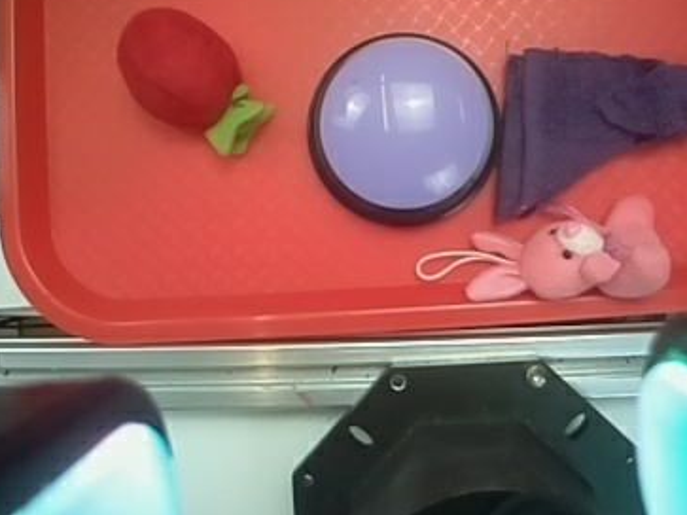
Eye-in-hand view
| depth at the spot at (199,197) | 29.9cm |
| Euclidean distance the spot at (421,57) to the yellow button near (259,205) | No yellow button in view |
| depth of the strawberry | 25.9cm |
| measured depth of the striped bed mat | Not in frame |
